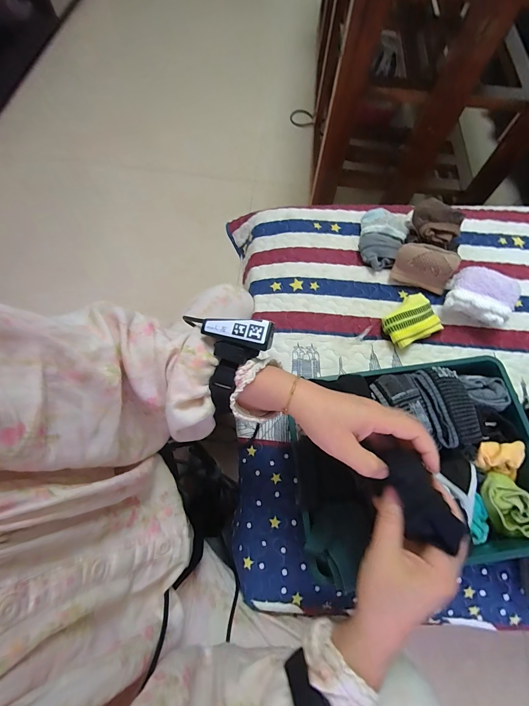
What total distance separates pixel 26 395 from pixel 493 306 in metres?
0.61

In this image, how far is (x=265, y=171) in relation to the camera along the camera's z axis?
1.64 meters

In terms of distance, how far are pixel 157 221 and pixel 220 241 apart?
0.32 metres

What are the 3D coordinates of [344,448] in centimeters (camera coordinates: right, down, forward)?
(7.2, 8.6, 27.9)

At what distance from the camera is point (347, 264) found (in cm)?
59.6

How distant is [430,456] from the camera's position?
0.907 feet

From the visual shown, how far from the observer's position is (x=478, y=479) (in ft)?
1.30

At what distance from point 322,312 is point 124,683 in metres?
0.50

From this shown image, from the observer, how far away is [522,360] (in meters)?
0.52

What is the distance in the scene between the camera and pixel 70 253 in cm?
179.2

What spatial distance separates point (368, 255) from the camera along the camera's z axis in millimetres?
575

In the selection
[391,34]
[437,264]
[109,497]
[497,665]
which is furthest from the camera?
[391,34]

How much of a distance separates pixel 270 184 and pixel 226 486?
125.7 cm

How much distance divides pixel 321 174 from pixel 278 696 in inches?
46.12

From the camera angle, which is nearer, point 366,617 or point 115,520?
point 366,617

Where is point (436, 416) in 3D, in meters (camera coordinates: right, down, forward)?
(0.204, 0.075, 0.368)

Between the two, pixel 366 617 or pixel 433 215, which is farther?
pixel 433 215

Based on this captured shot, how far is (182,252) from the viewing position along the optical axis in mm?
1680

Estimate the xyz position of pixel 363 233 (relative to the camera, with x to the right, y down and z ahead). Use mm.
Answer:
(191, -228, 593)

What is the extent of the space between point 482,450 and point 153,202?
5.106 ft

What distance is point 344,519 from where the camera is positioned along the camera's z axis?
1.125 feet

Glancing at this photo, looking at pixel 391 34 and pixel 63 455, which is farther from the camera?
pixel 391 34

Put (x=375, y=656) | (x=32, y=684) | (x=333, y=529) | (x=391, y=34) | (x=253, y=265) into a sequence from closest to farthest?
(x=32, y=684)
(x=375, y=656)
(x=333, y=529)
(x=253, y=265)
(x=391, y=34)
